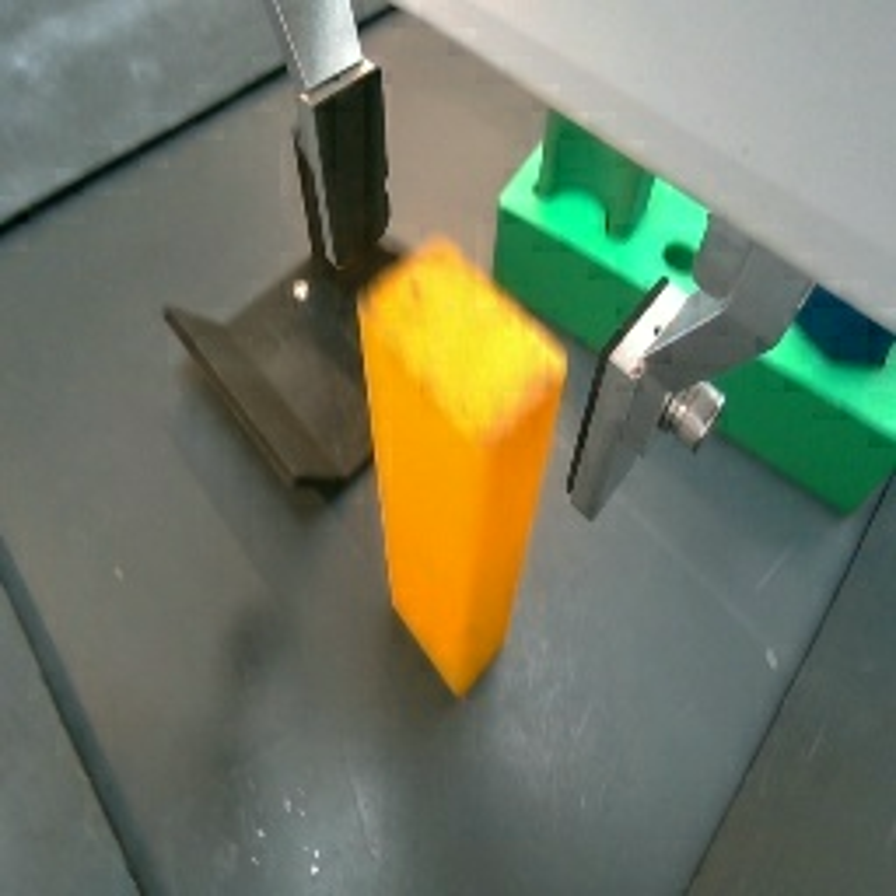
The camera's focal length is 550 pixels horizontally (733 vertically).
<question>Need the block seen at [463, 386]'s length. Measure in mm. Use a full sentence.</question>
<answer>The real-world length of the block seen at [463, 386] comes to approximately 142 mm.</answer>
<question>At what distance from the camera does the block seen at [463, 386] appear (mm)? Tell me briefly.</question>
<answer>The block seen at [463, 386] sits 134 mm from the camera.</answer>
